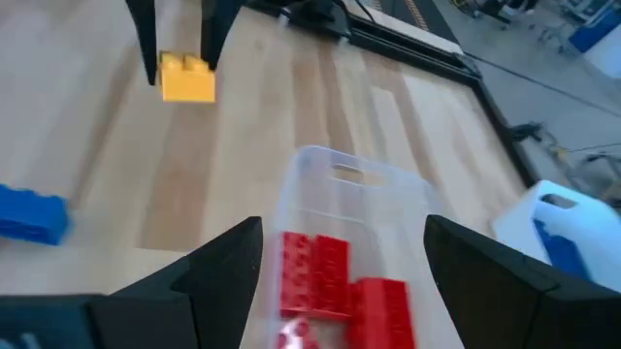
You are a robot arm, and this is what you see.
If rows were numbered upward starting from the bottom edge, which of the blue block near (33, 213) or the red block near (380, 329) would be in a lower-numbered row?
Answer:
the red block
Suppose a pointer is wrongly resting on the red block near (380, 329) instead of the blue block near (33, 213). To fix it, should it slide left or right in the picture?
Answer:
left
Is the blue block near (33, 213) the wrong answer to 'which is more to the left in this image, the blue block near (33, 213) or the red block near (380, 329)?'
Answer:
no
